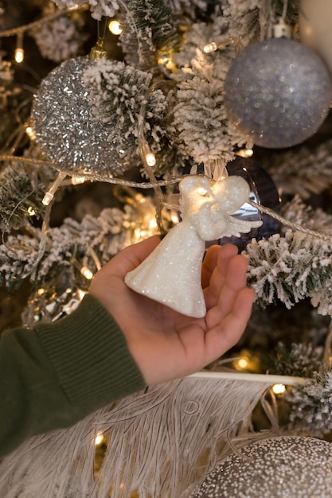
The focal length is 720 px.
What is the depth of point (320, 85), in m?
0.389
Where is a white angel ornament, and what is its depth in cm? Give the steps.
Position in the image: (190, 243)
Edges: (157, 301), (232, 177)
Apparent size = √((232 − 157)² + (301 − 177)²) = 145 px
True size ≈ 8.5 cm
Distance = focal length × true size / apparent size = 720 × 8.5 / 145 = 42.2 cm
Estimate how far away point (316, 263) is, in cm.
44.5
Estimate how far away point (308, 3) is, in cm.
40.4
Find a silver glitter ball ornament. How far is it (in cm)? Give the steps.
Position in the image: (76, 126)
Edges: (48, 74), (101, 179)
Apparent size = √((101 − 48)² + (179 − 74)²) = 118 px
True size ≈ 7.8 cm
Distance = focal length × true size / apparent size = 720 × 7.8 / 118 = 47.6 cm
